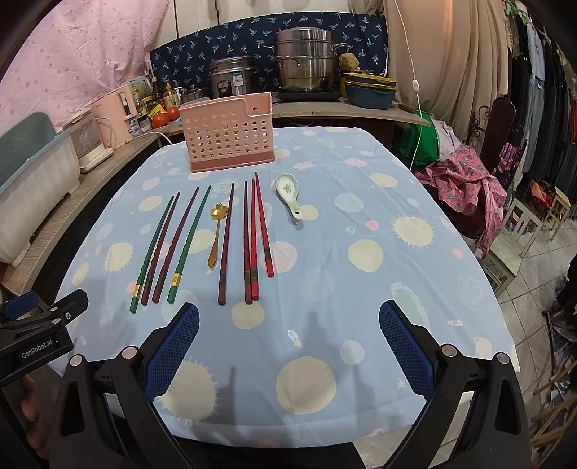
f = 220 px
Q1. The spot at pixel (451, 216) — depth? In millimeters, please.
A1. 766 millimeters.

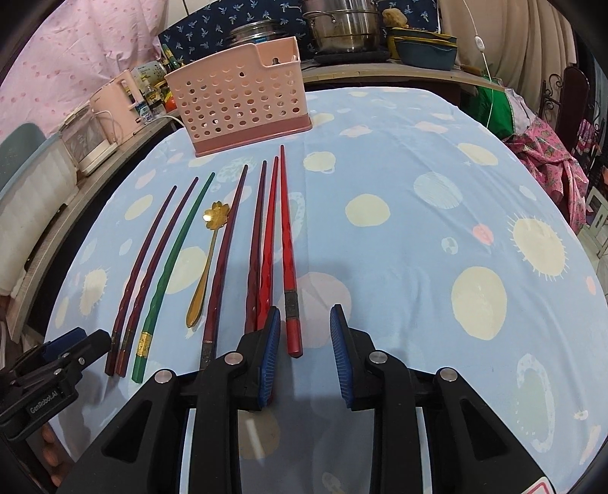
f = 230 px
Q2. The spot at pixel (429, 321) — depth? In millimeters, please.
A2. 116 millimeters.

